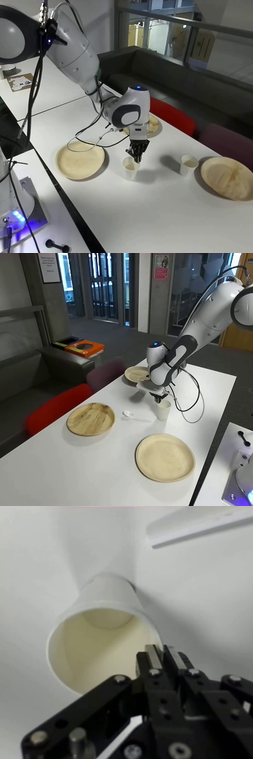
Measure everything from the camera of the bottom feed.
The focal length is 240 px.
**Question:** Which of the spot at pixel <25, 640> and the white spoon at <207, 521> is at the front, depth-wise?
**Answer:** white spoon at <207, 521>

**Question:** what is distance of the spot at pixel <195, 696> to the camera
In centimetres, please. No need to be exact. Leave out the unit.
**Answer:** 11

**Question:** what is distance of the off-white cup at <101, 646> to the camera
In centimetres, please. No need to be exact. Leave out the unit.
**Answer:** 23

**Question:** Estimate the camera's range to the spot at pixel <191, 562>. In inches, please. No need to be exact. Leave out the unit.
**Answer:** 9

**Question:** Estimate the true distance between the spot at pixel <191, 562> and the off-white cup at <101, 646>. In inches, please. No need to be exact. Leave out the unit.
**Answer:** 4

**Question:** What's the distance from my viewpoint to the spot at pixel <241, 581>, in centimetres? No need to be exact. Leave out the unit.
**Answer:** 23

